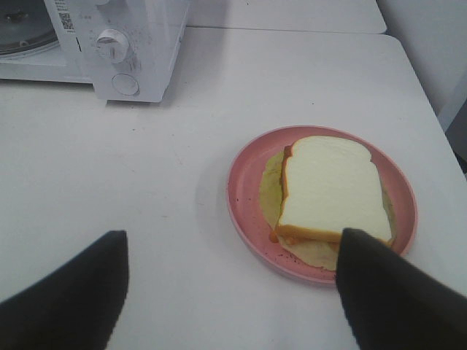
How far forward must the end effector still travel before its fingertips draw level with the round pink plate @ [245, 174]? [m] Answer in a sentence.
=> Along the tool axis, the round pink plate @ [245, 174] sits beyond the tool tip by 0.306 metres.
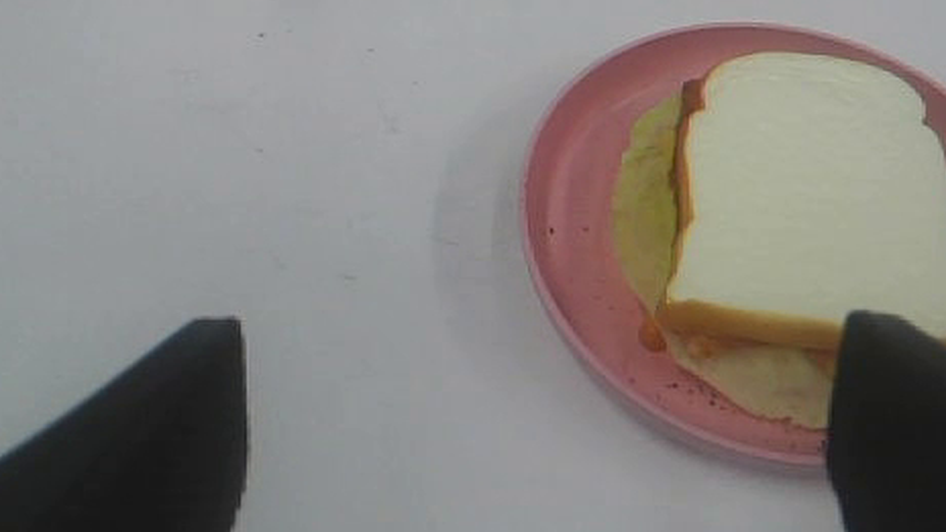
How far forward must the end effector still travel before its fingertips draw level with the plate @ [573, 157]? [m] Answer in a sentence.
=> Along the tool axis, the plate @ [573, 157] sits beyond the tool tip by 0.307 metres.
